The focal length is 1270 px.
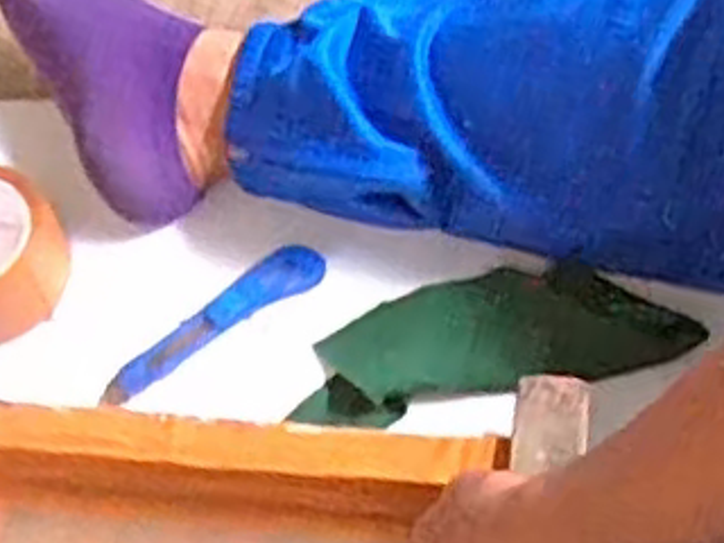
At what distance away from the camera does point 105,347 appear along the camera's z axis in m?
0.747

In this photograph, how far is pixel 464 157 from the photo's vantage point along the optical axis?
2.222ft

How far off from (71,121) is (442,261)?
0.235m

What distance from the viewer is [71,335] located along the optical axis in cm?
75.0

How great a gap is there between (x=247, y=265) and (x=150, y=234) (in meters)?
0.063

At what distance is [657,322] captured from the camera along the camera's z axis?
678mm

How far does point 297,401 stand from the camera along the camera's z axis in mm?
705

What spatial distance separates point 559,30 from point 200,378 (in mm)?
275

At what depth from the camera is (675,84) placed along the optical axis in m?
0.625

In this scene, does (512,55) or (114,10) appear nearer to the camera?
(512,55)

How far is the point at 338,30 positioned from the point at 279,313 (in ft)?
0.531

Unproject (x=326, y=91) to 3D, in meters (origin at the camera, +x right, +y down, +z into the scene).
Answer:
(-0.019, -0.097, 0.695)

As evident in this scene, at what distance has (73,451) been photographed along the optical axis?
0.670m

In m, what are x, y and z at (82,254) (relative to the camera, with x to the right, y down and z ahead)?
(-0.164, -0.010, 0.758)

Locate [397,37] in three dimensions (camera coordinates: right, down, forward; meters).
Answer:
(0.019, -0.127, 0.695)

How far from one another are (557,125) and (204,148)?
0.696ft

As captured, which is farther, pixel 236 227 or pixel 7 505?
pixel 236 227

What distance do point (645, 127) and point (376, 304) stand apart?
7.10 inches

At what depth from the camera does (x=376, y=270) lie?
726mm

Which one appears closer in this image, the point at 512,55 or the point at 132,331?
the point at 512,55

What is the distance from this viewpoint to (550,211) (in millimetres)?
683
